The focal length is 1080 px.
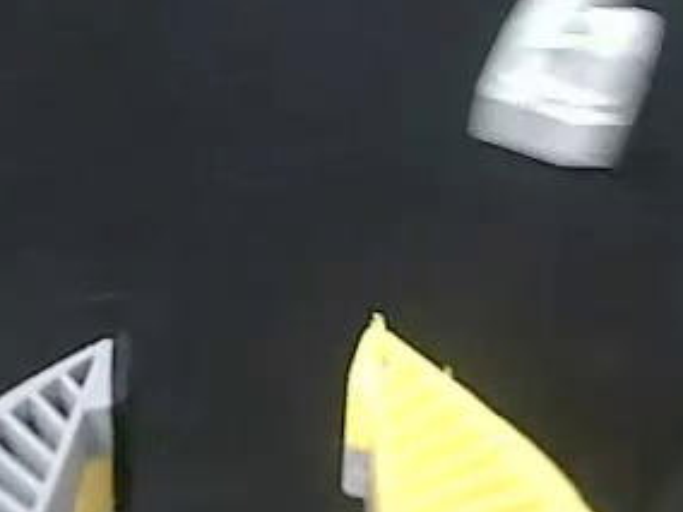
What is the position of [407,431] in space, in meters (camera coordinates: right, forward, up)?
(0.007, 0.114, -0.018)

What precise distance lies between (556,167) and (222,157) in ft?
0.300

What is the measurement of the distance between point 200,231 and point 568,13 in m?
0.115

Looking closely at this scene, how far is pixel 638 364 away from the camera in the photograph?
10.58 inches

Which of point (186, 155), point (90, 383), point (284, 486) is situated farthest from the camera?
point (186, 155)

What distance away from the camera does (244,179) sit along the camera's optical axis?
29.2 centimetres

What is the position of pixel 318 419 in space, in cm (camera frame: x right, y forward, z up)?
(-0.5, 25.0, -3.7)

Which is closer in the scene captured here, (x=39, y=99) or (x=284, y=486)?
(x=284, y=486)

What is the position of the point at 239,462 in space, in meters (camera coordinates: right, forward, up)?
(-0.023, 0.241, -0.045)

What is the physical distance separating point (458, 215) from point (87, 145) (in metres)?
0.102

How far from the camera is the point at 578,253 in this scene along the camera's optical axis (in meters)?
0.288

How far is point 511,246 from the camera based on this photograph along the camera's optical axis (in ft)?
0.943

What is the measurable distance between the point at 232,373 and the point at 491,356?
0.203 ft

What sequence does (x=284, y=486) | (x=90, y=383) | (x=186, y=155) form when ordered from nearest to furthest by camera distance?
(x=90, y=383) < (x=284, y=486) < (x=186, y=155)

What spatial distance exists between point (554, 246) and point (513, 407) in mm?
50

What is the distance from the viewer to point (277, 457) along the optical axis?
9.58 inches

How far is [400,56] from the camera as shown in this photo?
12.95 inches

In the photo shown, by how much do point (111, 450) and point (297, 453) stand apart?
0.432 ft

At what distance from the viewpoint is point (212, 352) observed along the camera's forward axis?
258 mm

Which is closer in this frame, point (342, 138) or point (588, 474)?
point (588, 474)

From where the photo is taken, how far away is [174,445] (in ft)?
0.794

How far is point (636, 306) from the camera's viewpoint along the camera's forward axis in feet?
0.916

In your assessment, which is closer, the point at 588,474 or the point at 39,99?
the point at 588,474
